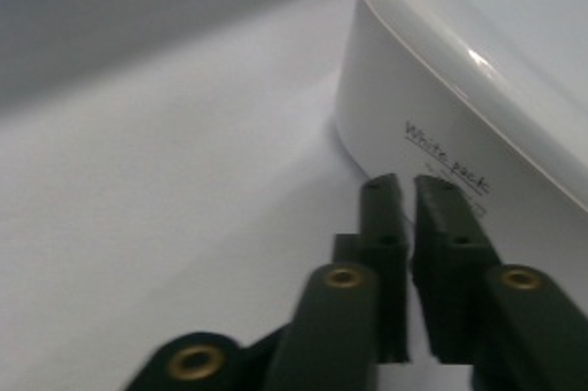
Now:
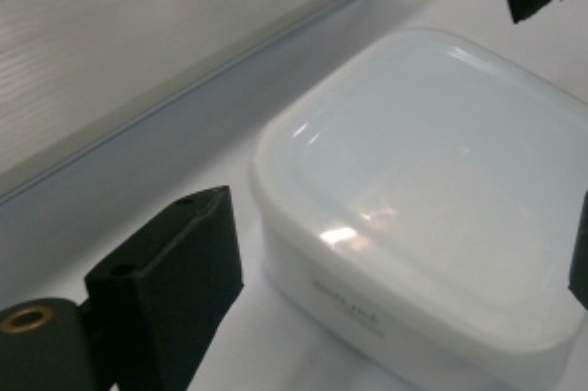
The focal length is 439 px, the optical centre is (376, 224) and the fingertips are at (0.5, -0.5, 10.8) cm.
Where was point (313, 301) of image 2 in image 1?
[393, 158]
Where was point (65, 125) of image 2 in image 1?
out of view
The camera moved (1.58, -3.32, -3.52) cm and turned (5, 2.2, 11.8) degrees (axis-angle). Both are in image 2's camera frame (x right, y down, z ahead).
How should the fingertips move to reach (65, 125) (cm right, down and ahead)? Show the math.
Same point in image 1: out of view, so can't triangulate
Estimated depth ≈ 18.5 cm
Right of the camera ≈ -13.3 cm
Down from the camera ≈ -4.2 cm
From the fingertips = (right, down, depth) - fingertips = (-13.3, -4.2, 18.5) - (0.5, -0.5, 10.8) = (-13.8, -3.7, 7.7) cm
Is that point where the fingertips would close? no
